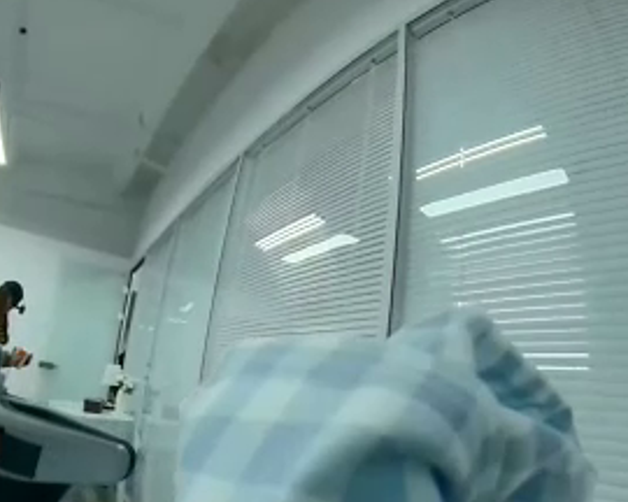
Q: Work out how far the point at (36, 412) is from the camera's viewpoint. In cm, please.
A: 17.9 cm.
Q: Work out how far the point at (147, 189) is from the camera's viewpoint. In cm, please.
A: 436.9 cm.
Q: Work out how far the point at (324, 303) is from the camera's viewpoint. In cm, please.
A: 100.4 cm.
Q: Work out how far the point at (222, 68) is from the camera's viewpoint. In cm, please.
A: 276.8 cm.
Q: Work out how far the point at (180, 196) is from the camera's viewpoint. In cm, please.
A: 284.4 cm.
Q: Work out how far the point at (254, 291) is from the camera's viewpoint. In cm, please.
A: 136.6 cm.
